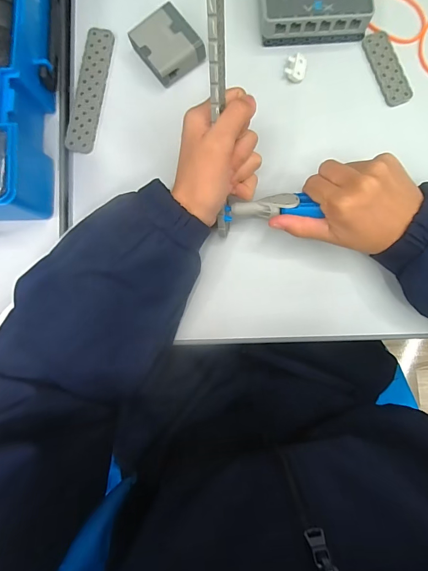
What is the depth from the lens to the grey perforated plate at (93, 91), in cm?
33.5
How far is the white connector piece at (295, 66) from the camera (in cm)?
33.5
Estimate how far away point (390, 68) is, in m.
0.335
